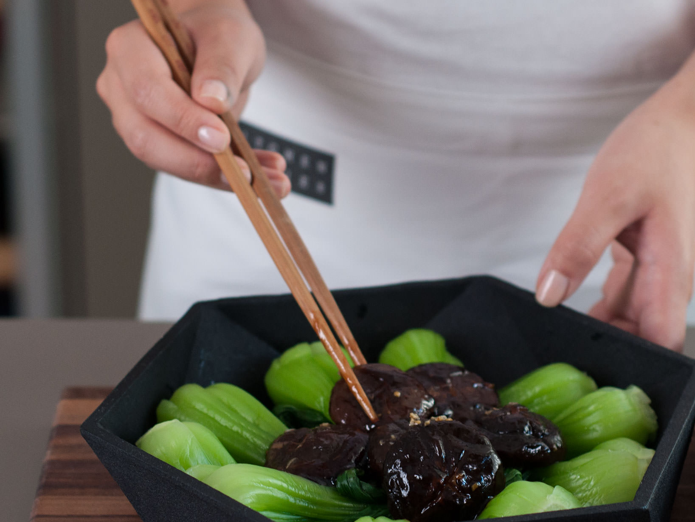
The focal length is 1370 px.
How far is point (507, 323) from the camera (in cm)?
81.3
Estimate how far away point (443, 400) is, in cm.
71.0
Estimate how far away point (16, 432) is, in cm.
81.9
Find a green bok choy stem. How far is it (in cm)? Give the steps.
Pixel: (288, 495)
Edge pixels: (209, 475), (382, 514)
Span in pixels = √((382 − 209)² + (514 − 475)²) = 177 px
Actual span ≈ 8.2 cm
Distance from the camera = focal length × actual span / span in pixels = 1370 × 8.2 / 177 = 63.5 cm
